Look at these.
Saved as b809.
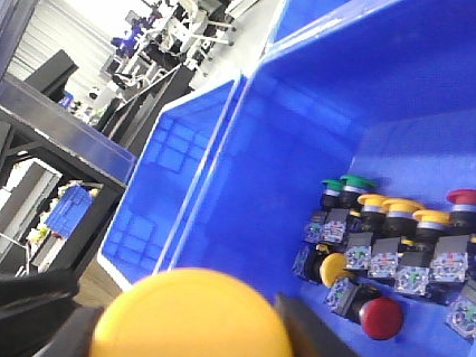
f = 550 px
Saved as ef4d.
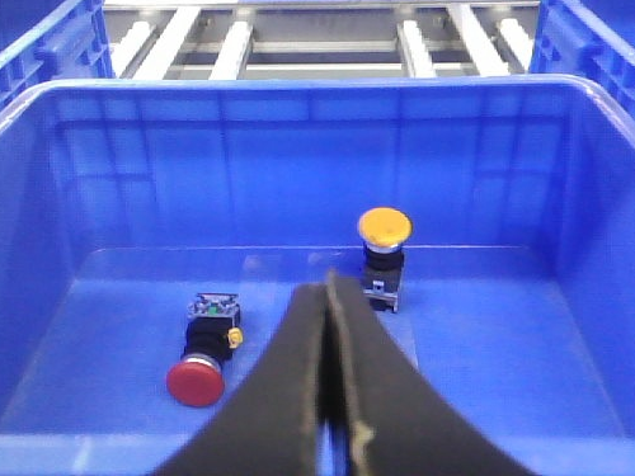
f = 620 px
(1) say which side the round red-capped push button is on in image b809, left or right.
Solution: right
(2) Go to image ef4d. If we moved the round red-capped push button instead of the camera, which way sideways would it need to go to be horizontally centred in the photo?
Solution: right
